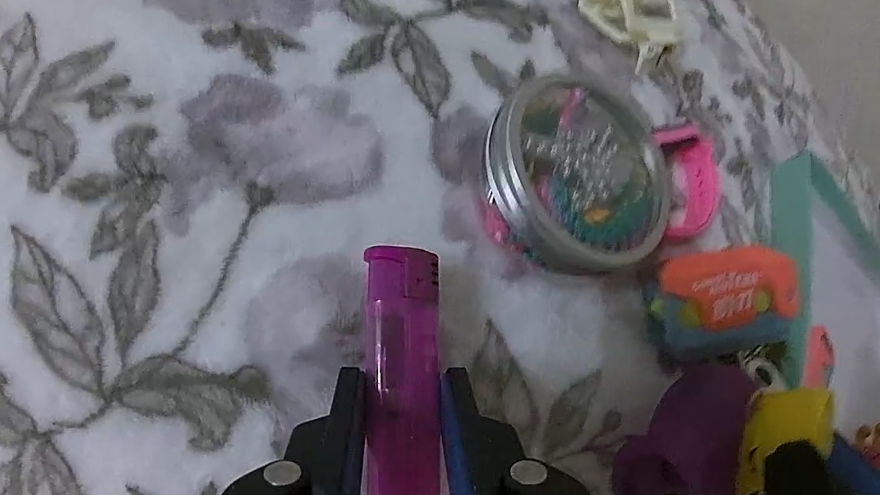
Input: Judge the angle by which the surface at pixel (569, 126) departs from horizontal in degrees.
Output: 6
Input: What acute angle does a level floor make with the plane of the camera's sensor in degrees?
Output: 25
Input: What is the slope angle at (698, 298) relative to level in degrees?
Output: 28
